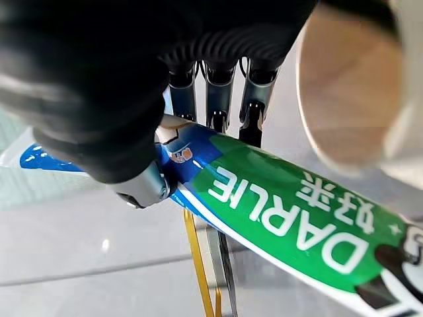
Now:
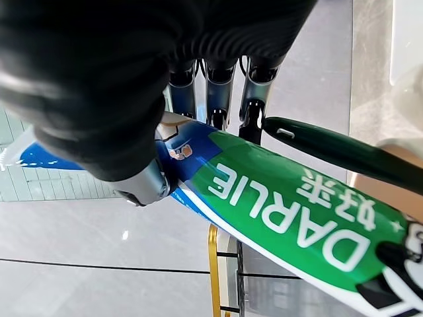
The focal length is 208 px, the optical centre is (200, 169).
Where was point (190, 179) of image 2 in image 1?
moved
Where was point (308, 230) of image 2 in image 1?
moved
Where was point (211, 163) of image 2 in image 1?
moved
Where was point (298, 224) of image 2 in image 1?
moved
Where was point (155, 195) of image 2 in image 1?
on the gripper
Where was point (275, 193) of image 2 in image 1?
moved
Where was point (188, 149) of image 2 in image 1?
moved
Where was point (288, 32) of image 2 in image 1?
on the gripper
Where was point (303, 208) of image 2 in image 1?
moved
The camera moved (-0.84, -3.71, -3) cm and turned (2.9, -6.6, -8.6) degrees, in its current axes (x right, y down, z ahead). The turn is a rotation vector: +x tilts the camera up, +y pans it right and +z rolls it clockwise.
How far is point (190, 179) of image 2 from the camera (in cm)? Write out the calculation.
Match in image 1: it moved, so can't triangulate
Depth by eye ≈ 10.9 cm
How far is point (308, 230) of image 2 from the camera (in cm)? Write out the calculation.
Match in image 1: it moved, so can't triangulate
Depth by eye ≈ 8.4 cm
